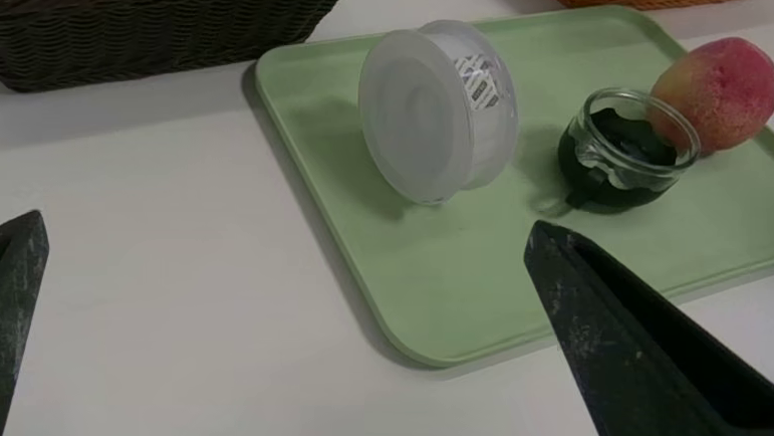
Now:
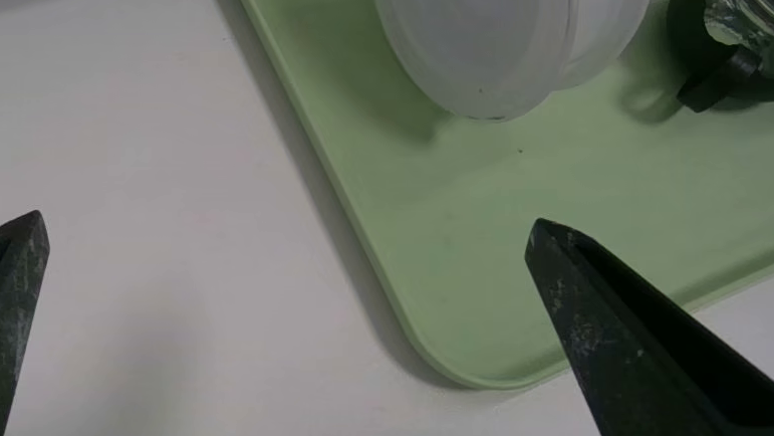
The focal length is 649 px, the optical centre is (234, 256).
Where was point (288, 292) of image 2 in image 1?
[305, 302]
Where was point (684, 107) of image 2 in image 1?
[573, 209]
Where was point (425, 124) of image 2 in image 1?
[397, 208]
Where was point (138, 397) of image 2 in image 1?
[207, 355]
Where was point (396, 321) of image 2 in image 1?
[376, 324]
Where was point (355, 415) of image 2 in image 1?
[349, 377]
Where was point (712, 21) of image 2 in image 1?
[580, 153]
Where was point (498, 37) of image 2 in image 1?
[436, 149]
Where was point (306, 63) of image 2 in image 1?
[320, 169]
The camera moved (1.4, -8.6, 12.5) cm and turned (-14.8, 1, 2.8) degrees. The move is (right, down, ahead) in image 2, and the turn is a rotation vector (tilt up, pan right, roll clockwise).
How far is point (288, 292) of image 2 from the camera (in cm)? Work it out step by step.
Same point in image 1: (305, 302)
Lens distortion: small
Corrected for the turn = (305, 302) rotated by (14.8, -1, -2.8) degrees = (293, 130)
Shift in y = 130 - 292 = -162 px
Pixels from centre = 130 - 256 = -126 px
Depth = (focal length * move down - pixels from centre * move ahead) / shift = (649 * (-8.6) - (-126) * 12.5) / (-162) = (-5581.4 - (-1575)) / (-162) = -4006.4 / (-162) = 24.7 cm
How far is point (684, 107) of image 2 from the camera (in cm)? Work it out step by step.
Same point in image 1: (573, 209)
Lens distortion: small
Corrected for the turn = (573, 209) rotated by (14.8, -1, -2.8) degrees = (571, 17)
Shift in x = 571 - 684 = -113 px
Pixels from centre = 571 - 234 = 337 px
Depth = (focal length * move right - pixels from centre * move ahead) / shift = (649 * 1.4 - 337 * 12.5) / (-113) = (908.6 - 4212.5) / (-113) = -3303.9 / (-113) = 29.2 cm
